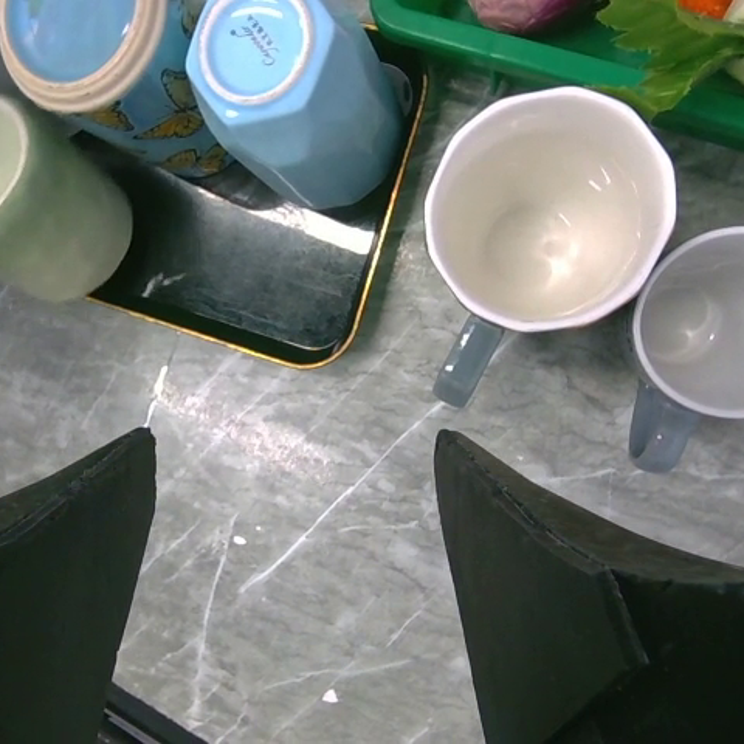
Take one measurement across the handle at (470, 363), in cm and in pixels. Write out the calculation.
Actual size ≈ 1.5 cm
Opposite edges: (450, 353), (484, 371)
Size in pixels = sqrt((484 - 450)^2 + (371 - 353)^2) = 38 px
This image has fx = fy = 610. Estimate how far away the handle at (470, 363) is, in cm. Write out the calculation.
Depth = focal length * actual size / size in pixels = 610 * 1.5 / 38 = 24.1 cm
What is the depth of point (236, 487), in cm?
37.1
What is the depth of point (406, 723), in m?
0.349
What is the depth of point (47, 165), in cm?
29.8
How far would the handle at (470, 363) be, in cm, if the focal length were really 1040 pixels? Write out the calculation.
Depth = focal length * actual size / size in pixels = 1040 * 1.5 / 38 = 41.1 cm
